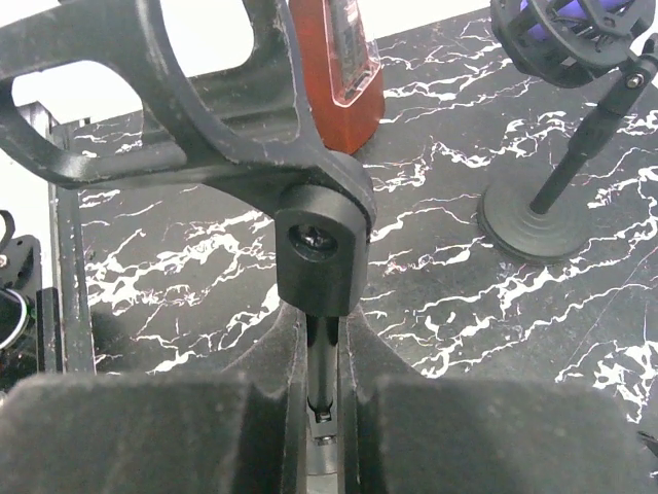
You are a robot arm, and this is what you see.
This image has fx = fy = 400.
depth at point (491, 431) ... 3.1 cm
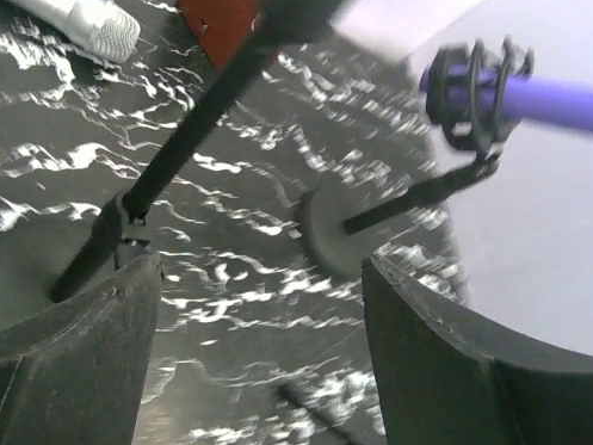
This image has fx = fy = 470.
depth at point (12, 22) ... 35.7 cm
